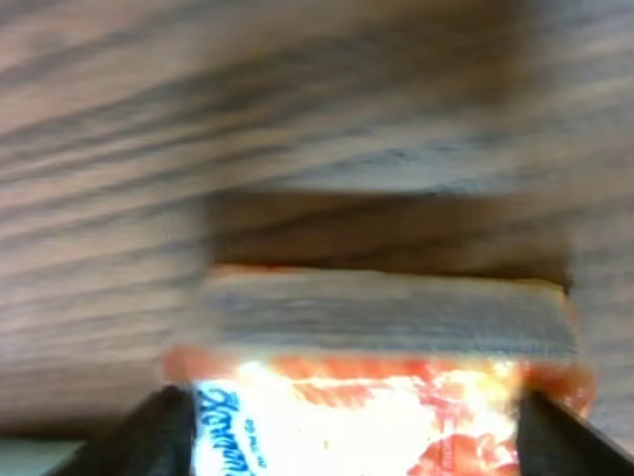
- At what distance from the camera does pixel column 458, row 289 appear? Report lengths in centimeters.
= 10.3
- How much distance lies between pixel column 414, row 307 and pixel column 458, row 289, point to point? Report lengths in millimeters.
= 11
